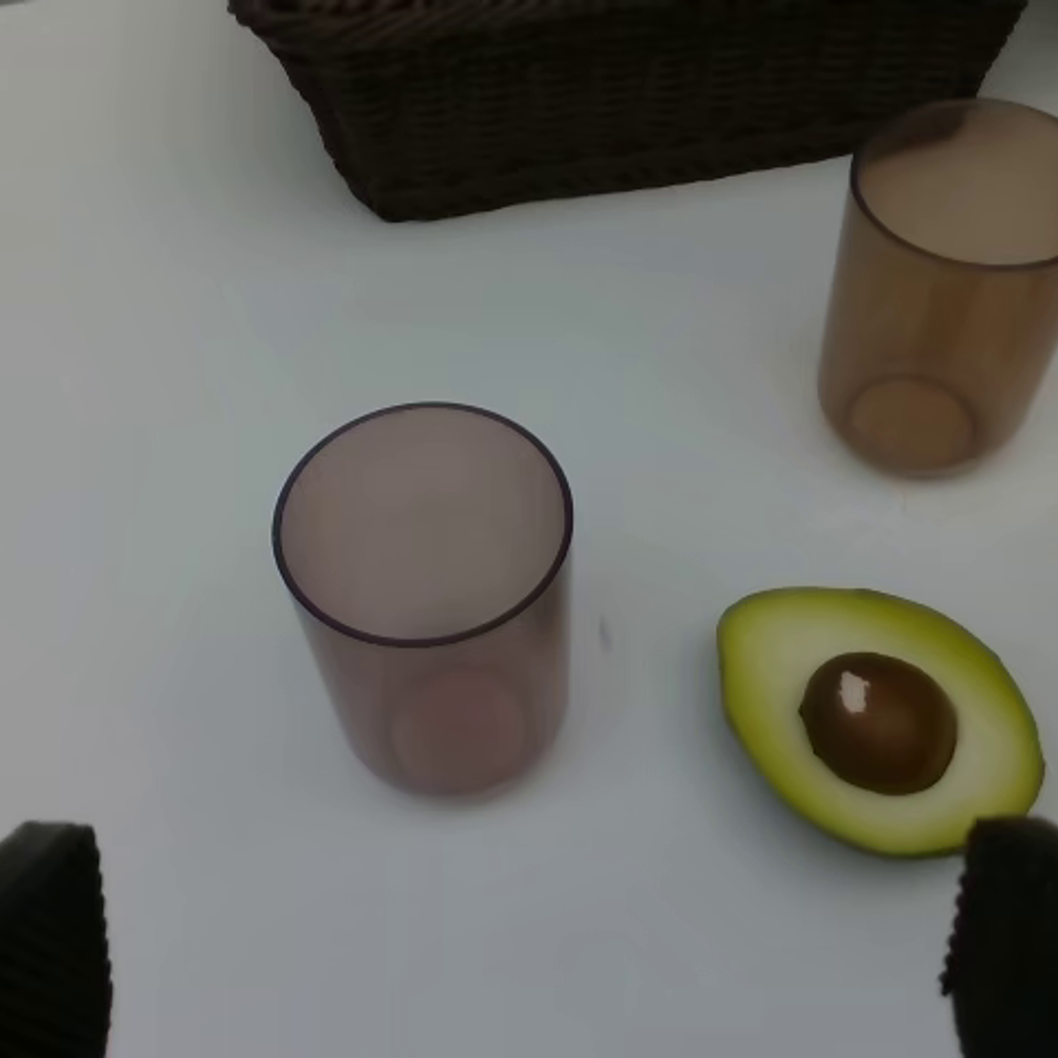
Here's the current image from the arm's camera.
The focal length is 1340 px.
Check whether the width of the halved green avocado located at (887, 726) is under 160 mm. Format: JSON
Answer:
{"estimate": true}
